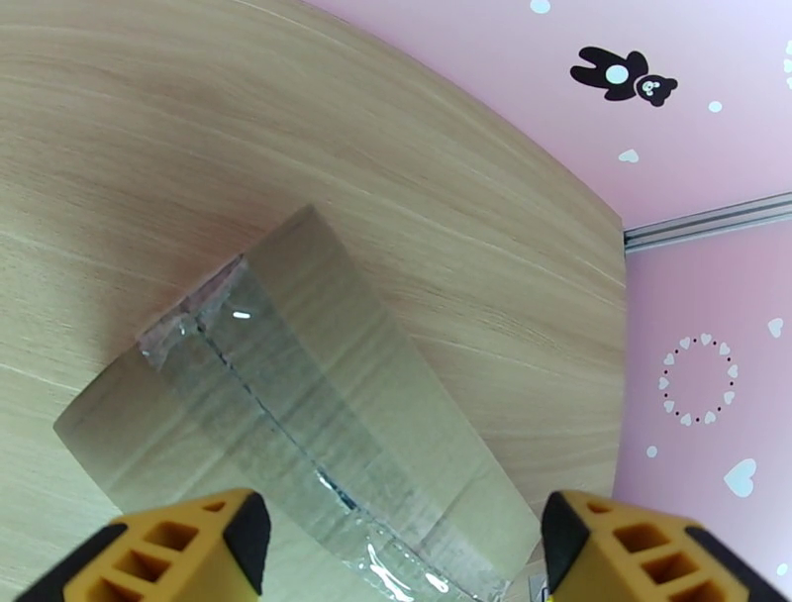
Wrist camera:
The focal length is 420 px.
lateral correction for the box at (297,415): Left
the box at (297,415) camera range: 6 in
